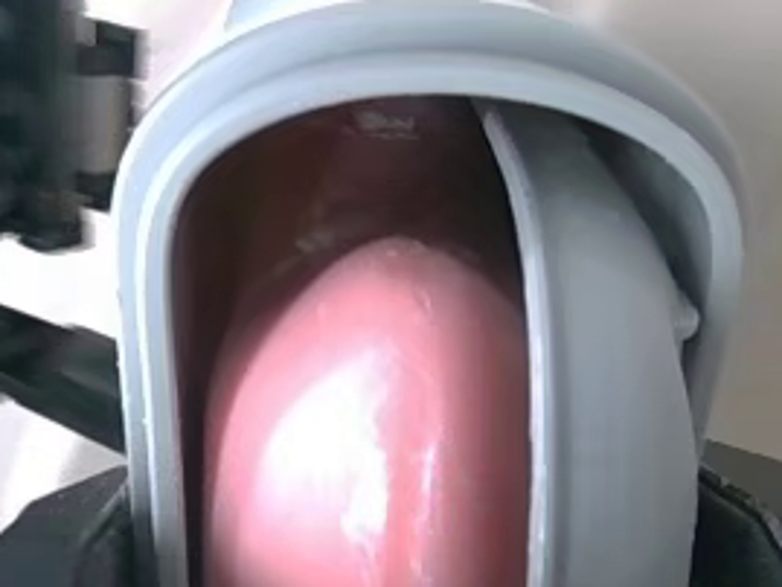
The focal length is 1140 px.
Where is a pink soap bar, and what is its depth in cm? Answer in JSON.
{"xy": [367, 457], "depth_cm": 6.4}
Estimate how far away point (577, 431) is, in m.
0.061
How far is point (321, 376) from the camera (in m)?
0.067
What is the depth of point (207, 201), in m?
0.075
